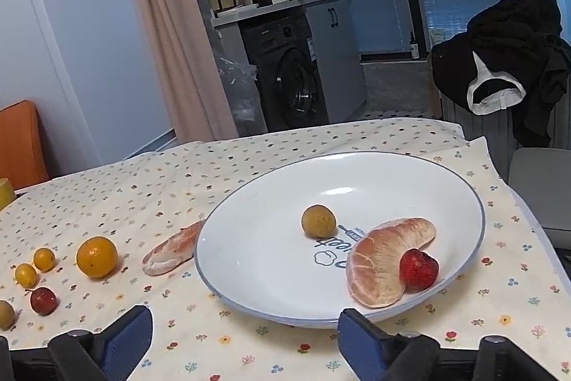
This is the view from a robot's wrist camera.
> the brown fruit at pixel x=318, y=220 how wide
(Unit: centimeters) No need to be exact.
Around 3 cm.
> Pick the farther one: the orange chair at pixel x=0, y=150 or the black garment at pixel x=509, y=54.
The orange chair.
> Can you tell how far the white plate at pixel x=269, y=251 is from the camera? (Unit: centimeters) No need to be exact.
Around 32 cm.
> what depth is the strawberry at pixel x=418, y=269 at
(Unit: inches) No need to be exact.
Around 9 in.
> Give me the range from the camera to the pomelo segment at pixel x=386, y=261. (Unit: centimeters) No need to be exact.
Around 24 cm.
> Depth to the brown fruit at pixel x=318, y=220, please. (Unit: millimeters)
Around 304 mm.
